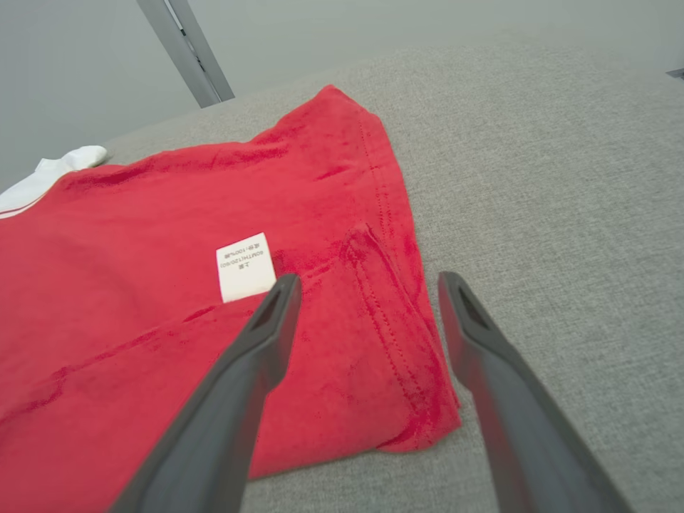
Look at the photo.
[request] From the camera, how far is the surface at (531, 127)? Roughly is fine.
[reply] Approx. 22 centimeters.
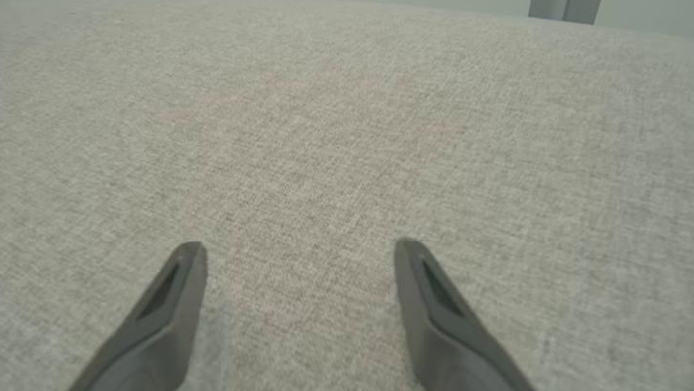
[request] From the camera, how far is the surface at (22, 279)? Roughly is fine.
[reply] Approx. 12 centimeters.
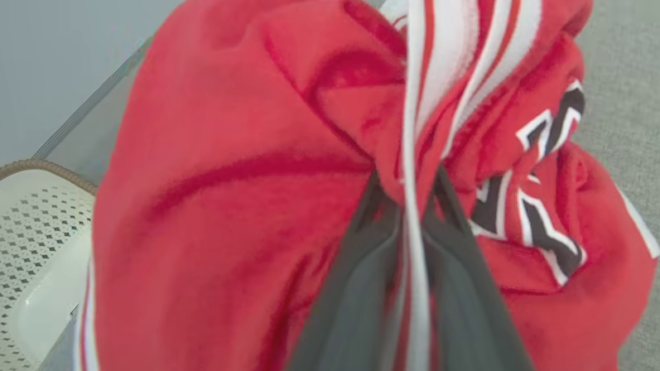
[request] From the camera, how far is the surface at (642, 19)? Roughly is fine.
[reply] Approx. 22 centimeters.
